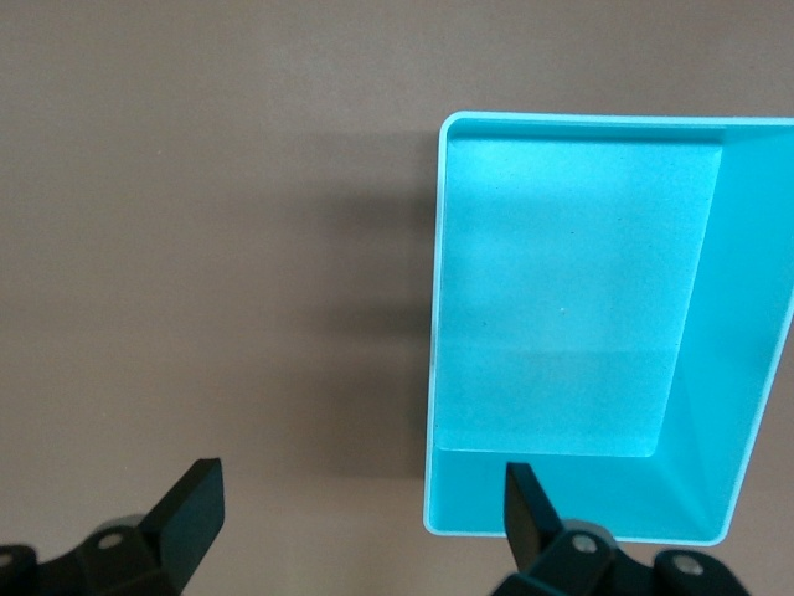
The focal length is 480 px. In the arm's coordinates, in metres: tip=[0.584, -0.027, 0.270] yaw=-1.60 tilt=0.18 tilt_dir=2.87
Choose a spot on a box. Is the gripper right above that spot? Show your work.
Box: pixel (746, 349)
Where the gripper would land: (397, 280)
Offset right in the picture ≈ 0.261 m
Offset up in the picture ≈ -0.033 m
Picture right, in the arm's axes = (cos(yaw), sin(yaw)) = (cos(-1.60), sin(-1.60)) = (-0.029, -1.000)
Picture up, in the arm's axes = (-sin(yaw), cos(yaw)) = (1.000, -0.029)
Move = offset right × picture right + offset up × picture up = 0.261 × (-0.029, -1.000) + (-0.033) × (1.000, -0.029) = (-0.041, -0.260) m
Target = tip + move = (0.584, -0.027) + (-0.041, -0.260) = (0.543, -0.287) m
Distance to move = √((-0.041)² + (-0.260)²) = 0.263 m
Lined up (within 0.02 m)? 0.263 ≥ 0.02, so no
